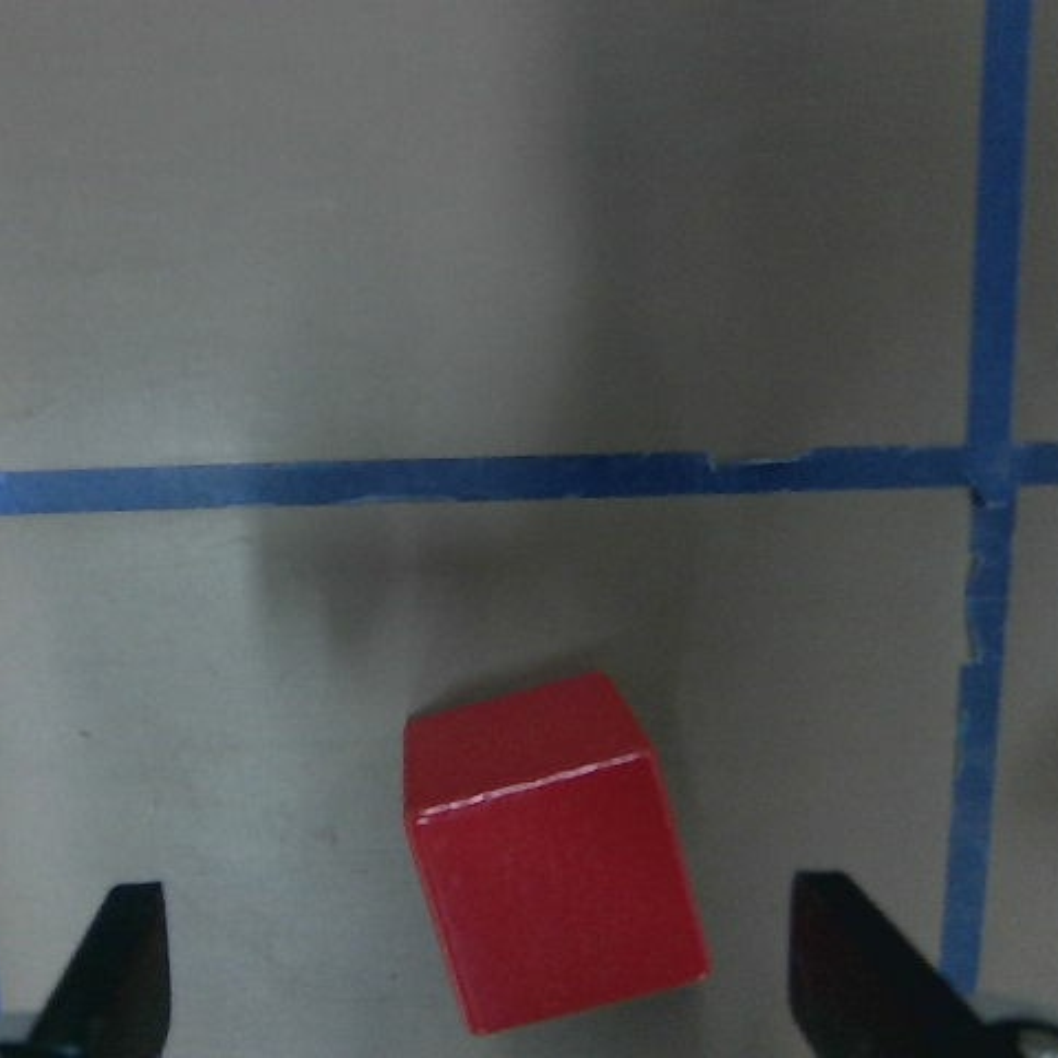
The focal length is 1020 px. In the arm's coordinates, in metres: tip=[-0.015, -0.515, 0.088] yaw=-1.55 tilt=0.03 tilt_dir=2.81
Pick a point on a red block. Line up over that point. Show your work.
Red block: pixel (554, 882)
Spot straight below the gripper: (461, 817)
Error right in the image ≈ 0.018 m
Error up in the image ≈ -0.013 m
Image right, in the arm's axes = (cos(yaw), sin(yaw)) = (cos(-1.55), sin(-1.55)) = (0.021, -1.000)
Image up, in the arm's axes = (-sin(yaw), cos(yaw)) = (1.000, 0.021)
Move = error right × image right + error up × image up = 0.018 × (0.021, -1.000) + (-0.013) × (1.000, 0.021) = (-0.013, -0.018) m
New position = tip + move = (-0.015, -0.515) + (-0.013, -0.018) = (-0.028, -0.533) m
Distance to move = √((-0.013)² + (-0.018)²) = 0.022 m
Lined up before the move (within 0.02 m)? 0.022 ≥ 0.02, so no
